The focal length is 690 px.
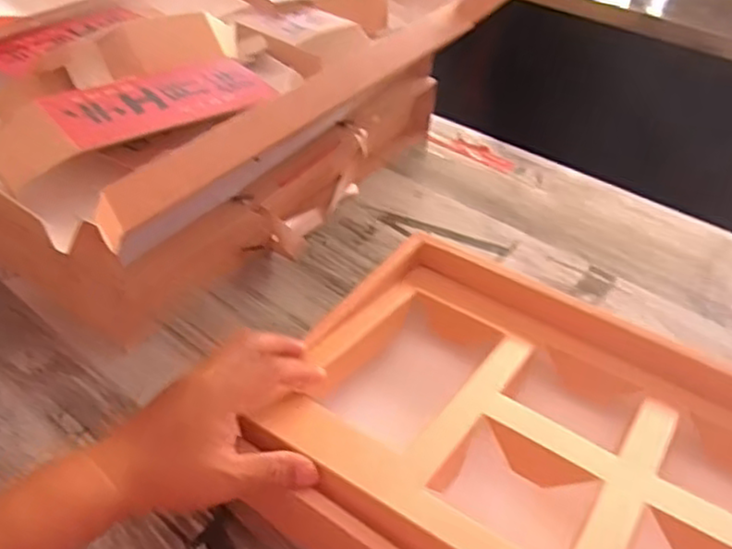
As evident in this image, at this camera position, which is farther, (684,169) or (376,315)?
(684,169)

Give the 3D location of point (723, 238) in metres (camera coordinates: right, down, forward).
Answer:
(0.375, -0.039, 0.756)

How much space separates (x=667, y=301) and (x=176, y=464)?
0.49 metres

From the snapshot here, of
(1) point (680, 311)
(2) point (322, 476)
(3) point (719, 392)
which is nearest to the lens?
(2) point (322, 476)

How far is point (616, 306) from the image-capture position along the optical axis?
0.68 metres

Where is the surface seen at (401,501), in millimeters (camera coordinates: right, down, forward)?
(21, 135, 425)

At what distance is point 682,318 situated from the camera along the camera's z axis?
66.8cm

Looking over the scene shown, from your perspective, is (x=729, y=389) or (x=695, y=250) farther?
(x=695, y=250)

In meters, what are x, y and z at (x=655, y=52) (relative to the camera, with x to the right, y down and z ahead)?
(0.478, -0.369, 1.165)

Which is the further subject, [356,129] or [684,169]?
[684,169]

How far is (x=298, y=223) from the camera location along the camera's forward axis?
2.382 ft

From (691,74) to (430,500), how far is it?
997 mm

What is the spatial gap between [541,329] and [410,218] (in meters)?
0.22

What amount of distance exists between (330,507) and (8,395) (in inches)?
11.53

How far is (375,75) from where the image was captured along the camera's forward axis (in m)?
0.61

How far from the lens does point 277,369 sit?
0.46m

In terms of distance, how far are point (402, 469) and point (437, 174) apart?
0.46 metres

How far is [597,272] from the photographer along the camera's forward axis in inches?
28.06

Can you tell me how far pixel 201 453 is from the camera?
1.331 ft

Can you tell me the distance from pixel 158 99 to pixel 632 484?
42.8 centimetres

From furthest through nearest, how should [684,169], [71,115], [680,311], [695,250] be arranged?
1. [684,169]
2. [695,250]
3. [680,311]
4. [71,115]

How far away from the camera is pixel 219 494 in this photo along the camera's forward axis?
408mm

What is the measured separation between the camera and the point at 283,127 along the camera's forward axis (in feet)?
1.78
